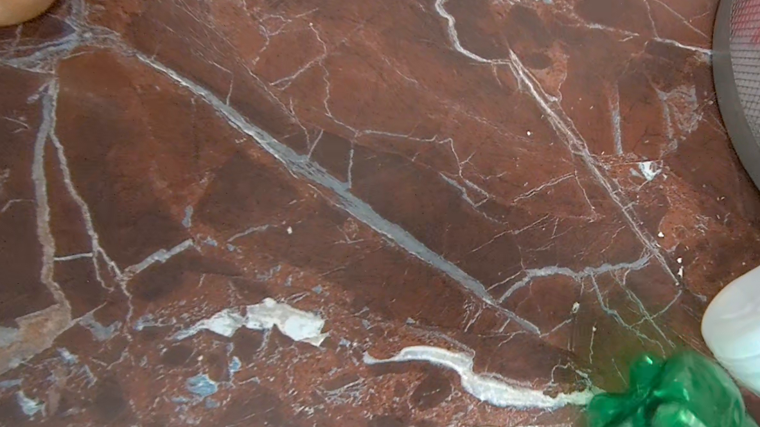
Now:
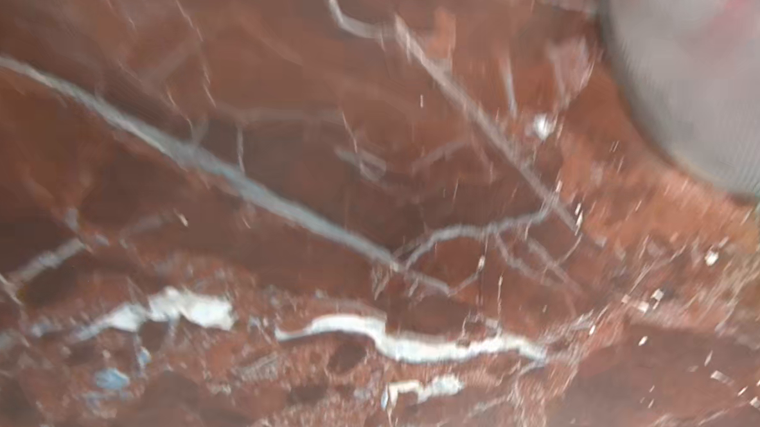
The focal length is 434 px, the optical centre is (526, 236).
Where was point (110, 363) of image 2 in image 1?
[203, 367]
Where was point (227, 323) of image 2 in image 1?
[317, 341]
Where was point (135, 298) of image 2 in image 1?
[235, 304]
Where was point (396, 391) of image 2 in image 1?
out of view
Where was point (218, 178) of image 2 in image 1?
[326, 192]
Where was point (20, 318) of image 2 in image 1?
[127, 311]
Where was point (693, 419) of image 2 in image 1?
out of view
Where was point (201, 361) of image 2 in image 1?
[288, 377]
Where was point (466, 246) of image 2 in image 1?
[562, 287]
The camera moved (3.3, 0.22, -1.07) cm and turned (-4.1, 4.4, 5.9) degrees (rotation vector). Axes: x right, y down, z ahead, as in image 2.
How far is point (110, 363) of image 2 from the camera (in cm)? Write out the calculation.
Same point in image 1: (203, 367)
Lens distortion: small, but non-square pixels can throw off triangulation
Estimated depth ≈ 17.6 cm
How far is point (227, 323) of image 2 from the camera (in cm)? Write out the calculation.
Same point in image 1: (317, 341)
Lens distortion: small
With the camera's turn undone = (317, 341) rotated by (4.1, -4.4, -5.9) degrees = (289, 335)
Disparity in x = 289 − 227 = 62 px
Pixels from centre = 289 − 526 = -237 px
Depth = (focal length × move right − pixels from centre × move ahead) / disparity = (434 × 3.3 − (-237) × (-1.07)) / 62 = (1432.2 − 253.59) / 62 = 1178.61 / 62 = 19.0 cm
